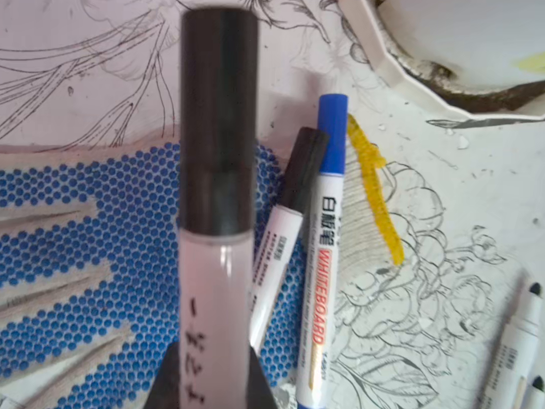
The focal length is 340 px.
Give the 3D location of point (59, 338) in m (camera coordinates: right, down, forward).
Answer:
(-0.094, 0.055, 0.141)

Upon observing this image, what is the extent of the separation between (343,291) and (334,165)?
65mm

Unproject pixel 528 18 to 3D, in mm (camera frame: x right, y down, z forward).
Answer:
(88, -62, 133)

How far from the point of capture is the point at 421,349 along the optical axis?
8.01 inches

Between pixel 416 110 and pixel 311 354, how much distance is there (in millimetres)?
127

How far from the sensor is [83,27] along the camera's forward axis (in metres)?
0.139

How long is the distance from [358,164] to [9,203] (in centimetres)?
16.3

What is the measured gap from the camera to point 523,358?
0.674 ft

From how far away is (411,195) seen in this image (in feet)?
0.645

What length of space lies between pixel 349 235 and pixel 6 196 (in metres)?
0.161

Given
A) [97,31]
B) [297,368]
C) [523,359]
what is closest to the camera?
[97,31]

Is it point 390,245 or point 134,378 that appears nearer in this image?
point 134,378

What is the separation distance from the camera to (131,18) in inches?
5.71

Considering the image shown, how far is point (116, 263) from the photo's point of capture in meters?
0.147

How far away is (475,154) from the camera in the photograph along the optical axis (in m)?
0.207

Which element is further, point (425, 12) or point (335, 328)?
point (335, 328)

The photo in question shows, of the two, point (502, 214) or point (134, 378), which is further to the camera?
point (502, 214)

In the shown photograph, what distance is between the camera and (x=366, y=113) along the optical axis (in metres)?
0.186

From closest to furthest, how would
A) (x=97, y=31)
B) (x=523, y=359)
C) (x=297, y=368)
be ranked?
(x=97, y=31), (x=297, y=368), (x=523, y=359)

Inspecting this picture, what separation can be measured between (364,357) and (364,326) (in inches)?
0.58

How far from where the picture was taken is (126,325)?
150 millimetres

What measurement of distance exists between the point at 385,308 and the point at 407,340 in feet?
0.065

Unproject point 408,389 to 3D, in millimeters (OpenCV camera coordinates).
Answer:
(67, 88, 202)
